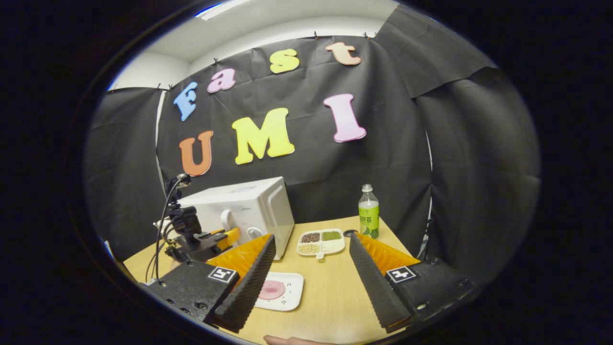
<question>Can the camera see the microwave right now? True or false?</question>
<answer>true</answer>
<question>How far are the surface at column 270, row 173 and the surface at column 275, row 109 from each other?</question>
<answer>Around 388 millimetres.</answer>
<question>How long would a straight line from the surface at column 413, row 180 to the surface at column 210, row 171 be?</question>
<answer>1128 millimetres or so.</answer>
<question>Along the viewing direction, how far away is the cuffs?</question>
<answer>I can't find the cuffs in this picture.</answer>
